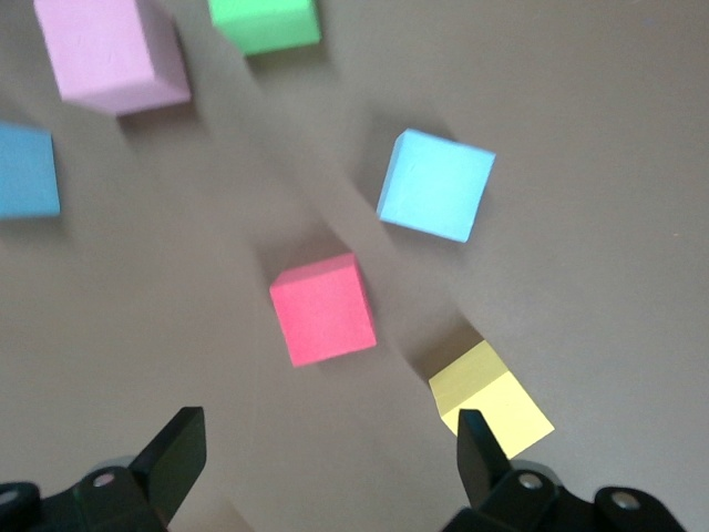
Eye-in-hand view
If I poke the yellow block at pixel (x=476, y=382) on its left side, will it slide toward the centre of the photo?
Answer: No.
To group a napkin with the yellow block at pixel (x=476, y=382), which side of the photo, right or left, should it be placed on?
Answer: Right.
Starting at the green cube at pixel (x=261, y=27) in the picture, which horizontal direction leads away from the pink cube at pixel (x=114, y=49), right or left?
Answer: Right.
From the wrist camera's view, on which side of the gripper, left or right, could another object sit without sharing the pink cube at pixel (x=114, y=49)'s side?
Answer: Right.
